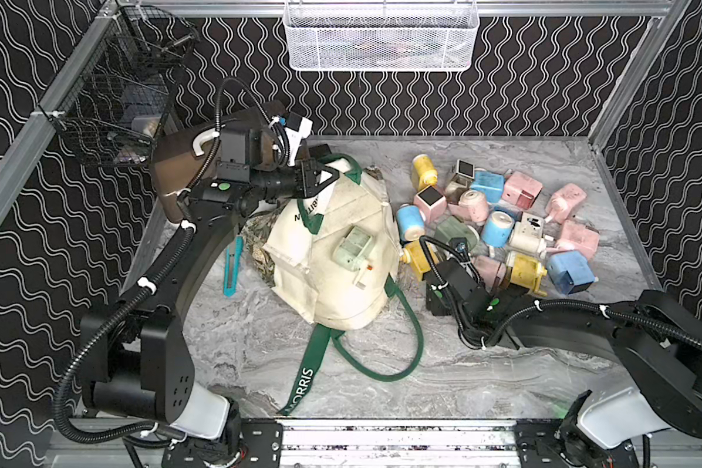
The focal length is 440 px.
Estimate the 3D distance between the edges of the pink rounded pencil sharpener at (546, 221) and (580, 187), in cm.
10.9
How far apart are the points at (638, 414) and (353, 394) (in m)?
0.468
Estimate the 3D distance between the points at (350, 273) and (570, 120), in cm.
76.3
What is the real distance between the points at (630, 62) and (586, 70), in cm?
9.8
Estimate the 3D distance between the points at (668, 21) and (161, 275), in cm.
110.5
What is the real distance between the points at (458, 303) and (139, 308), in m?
0.457
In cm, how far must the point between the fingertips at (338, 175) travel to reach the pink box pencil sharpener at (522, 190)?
49.5
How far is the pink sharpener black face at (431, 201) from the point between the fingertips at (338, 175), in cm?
28.4
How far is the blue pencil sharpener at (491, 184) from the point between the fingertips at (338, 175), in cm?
43.5
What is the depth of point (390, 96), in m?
1.172
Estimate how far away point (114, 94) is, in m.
0.964
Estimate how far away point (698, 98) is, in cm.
88.6
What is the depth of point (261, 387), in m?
0.821
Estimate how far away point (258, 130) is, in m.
0.663
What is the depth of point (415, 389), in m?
0.821
